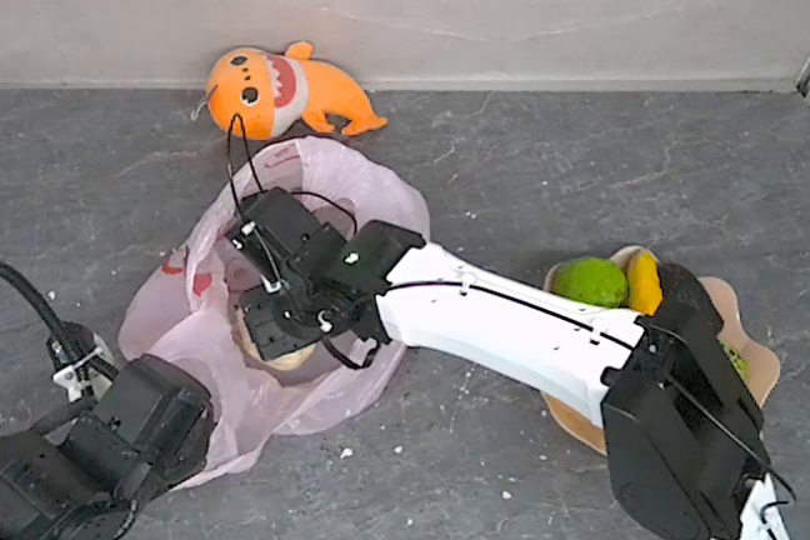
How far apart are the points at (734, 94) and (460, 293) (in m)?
0.78
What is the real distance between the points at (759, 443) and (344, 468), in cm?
43.7
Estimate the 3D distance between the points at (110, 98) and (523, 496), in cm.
72.8
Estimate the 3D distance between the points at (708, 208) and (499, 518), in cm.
47.6
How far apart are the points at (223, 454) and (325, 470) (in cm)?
15.9
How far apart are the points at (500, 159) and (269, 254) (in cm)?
51.5
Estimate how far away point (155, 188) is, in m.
1.13
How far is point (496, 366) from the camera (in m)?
0.61
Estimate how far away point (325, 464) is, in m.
0.90
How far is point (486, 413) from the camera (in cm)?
94.0
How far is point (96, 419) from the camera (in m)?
0.59
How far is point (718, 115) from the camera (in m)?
1.21
